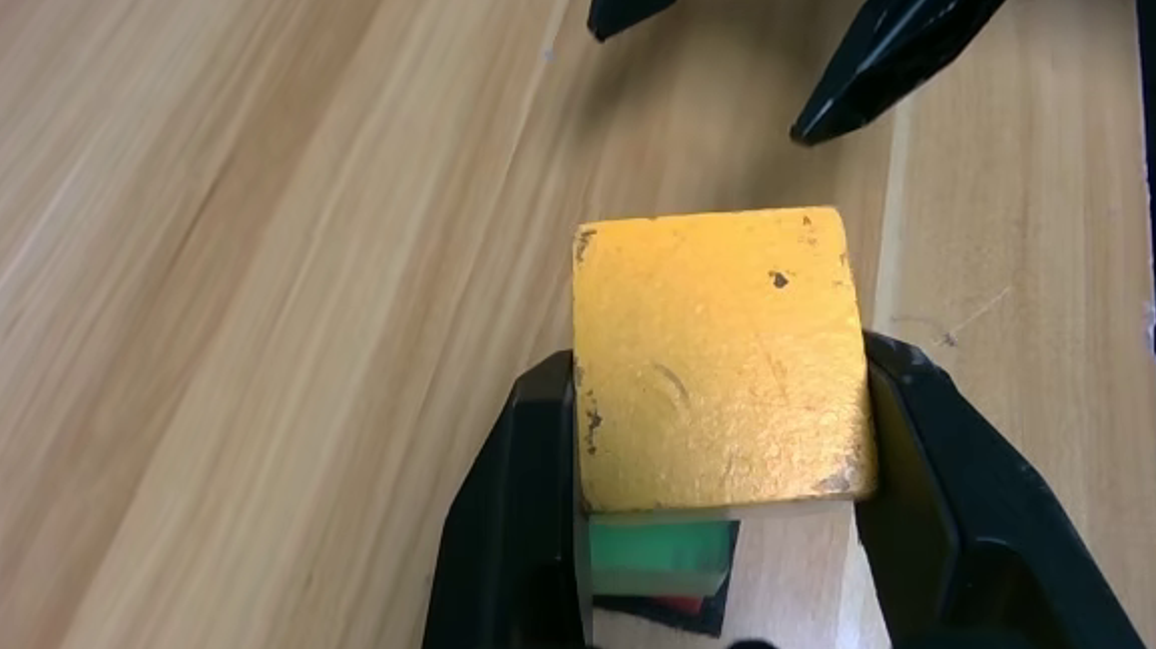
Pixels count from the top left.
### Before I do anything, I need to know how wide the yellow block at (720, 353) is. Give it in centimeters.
Around 4.1 cm

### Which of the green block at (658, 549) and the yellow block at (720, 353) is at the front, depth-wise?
The yellow block

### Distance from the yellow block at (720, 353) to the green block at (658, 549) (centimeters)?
Around 5.9 cm

